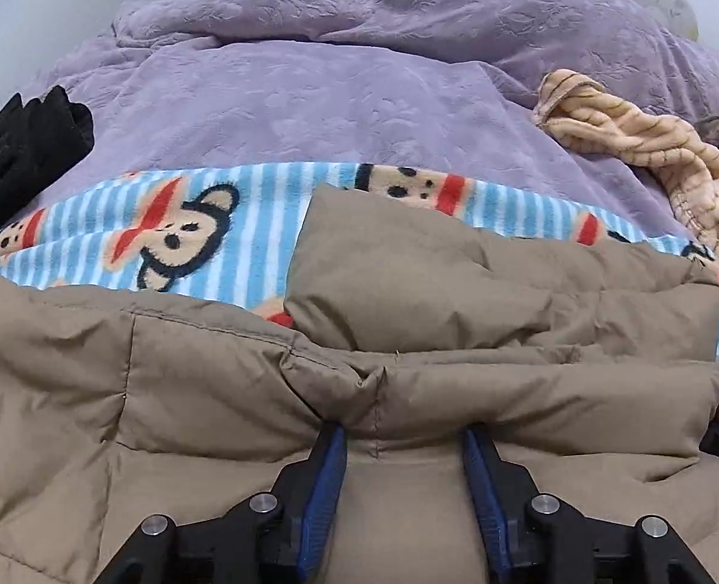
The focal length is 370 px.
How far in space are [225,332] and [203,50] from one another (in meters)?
0.489

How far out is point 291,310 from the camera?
0.423ft

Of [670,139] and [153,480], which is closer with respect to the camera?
[153,480]

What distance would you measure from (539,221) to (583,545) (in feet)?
0.698

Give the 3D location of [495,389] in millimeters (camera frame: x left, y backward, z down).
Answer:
(-40, -103, 29)

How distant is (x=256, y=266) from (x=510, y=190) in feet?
0.542

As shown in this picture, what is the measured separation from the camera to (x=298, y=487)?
8.0 centimetres

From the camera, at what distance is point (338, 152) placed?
0.858 feet

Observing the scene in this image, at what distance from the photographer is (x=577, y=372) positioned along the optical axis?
4.33 inches

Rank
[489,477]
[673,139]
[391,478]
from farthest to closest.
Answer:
[673,139] → [391,478] → [489,477]

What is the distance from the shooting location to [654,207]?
277mm

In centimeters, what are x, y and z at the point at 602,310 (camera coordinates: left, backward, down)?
(-10.8, -14.1, 0.5)

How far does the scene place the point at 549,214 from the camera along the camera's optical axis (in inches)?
8.89

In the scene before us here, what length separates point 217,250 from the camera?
7.43 inches

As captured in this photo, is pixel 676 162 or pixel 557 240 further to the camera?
pixel 676 162

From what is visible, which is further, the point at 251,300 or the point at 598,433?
the point at 251,300

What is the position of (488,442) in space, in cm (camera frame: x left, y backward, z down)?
(-3.7, -9.6, 4.3)

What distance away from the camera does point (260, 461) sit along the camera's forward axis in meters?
0.111

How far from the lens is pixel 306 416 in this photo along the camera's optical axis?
0.112 m

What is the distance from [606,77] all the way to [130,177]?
55.1 cm

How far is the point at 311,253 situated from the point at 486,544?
109 mm

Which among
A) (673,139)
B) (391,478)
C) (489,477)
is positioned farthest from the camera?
(673,139)

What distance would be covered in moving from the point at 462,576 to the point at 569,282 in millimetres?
141
